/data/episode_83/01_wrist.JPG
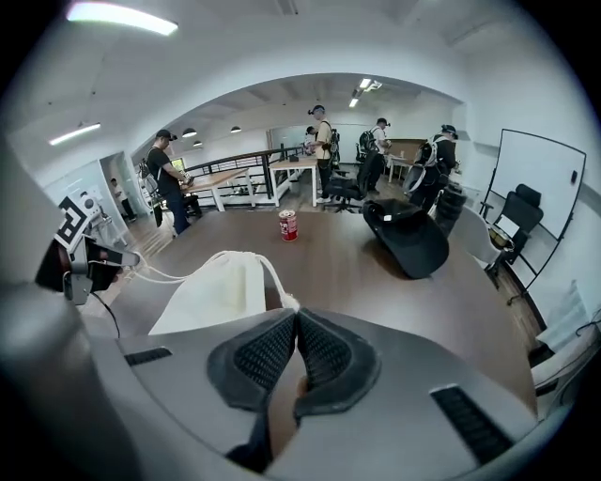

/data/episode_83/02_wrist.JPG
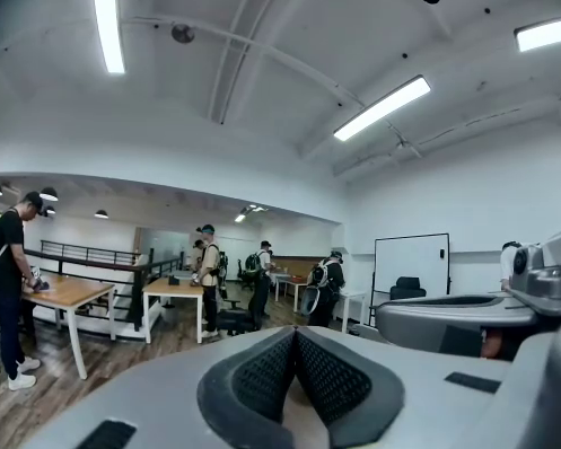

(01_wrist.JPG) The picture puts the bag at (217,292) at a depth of 0.250 metres.
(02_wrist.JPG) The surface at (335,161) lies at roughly 3.309 metres from the camera.
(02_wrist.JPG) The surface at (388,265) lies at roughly 2.333 metres from the camera.
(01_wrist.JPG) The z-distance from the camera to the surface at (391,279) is 0.298 metres.
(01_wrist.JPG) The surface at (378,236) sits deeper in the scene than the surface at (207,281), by 0.112 metres.
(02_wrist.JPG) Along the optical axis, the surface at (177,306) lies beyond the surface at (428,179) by 1.114 metres.
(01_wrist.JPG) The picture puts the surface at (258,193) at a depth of 2.935 metres.
